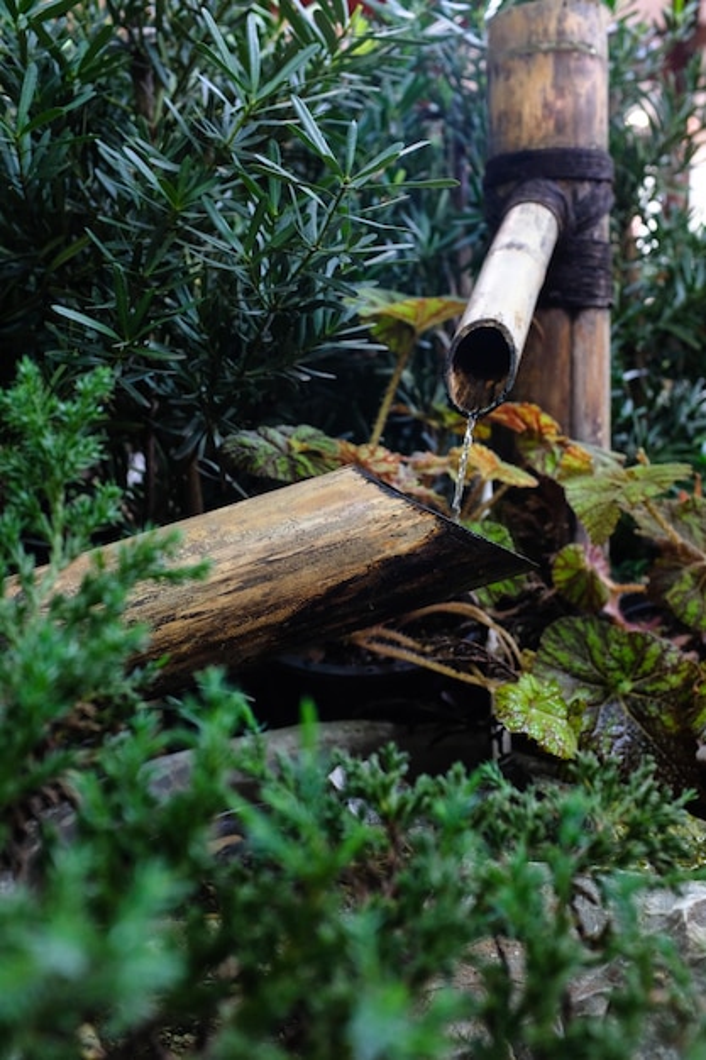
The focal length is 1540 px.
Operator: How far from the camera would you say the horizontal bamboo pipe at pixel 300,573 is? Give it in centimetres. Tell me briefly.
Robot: Depth: 81.8 centimeters.
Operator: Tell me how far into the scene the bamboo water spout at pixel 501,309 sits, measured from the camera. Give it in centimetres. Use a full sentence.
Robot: The camera is 94.5 centimeters from the bamboo water spout at pixel 501,309.
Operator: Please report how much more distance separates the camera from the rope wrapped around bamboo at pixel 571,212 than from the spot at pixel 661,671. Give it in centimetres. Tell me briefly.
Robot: My estimate is 18.2 centimeters.
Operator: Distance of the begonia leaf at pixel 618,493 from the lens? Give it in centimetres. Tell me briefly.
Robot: Maybe 102.1 centimeters.
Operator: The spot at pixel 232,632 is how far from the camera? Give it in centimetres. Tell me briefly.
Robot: That's 81.1 centimeters.
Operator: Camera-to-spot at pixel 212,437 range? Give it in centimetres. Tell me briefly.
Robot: Its depth is about 103.2 centimeters.
